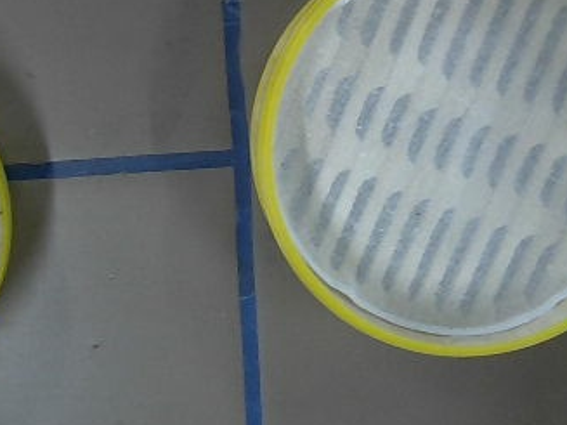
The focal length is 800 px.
Measured from the camera, the surface at (498,264) is 0.470 metres away.
In this image, the depth of the surface at (182,25) is roughly 0.453 metres.
The camera sees the surface at (345,389) at a depth of 0.501 metres.
The surface at (323,420) sits 0.504 metres from the camera.
The distance from the camera to the surface at (47,307) is 0.476 metres.
The range from the camera to the surface at (191,28) is 0.454 metres.
In camera coordinates, the surface at (538,222) has a depth of 0.468 metres.
In the real scene, the surface at (538,222) and the surface at (498,264) are separated by 0.032 metres, point to point.
